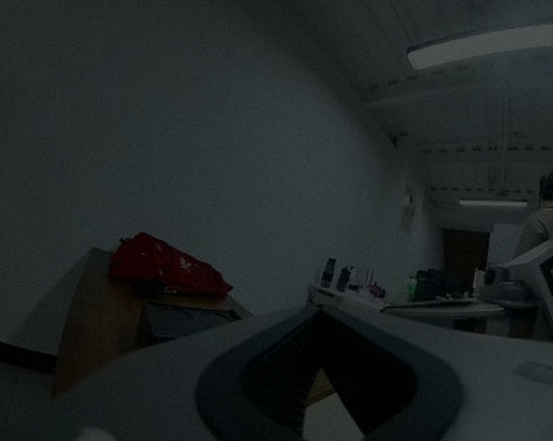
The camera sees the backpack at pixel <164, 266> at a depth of 0.81 m.
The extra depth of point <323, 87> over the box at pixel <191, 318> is 1.20 m.
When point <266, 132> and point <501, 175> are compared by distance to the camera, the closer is point <266, 132>.
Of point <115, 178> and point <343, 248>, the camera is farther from point <343, 248>.
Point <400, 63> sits 1.56 m from the camera.
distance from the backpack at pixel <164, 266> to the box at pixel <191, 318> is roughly 0.40 m
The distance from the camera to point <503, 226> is 3.45 m.
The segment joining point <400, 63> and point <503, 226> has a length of 4.75 m.
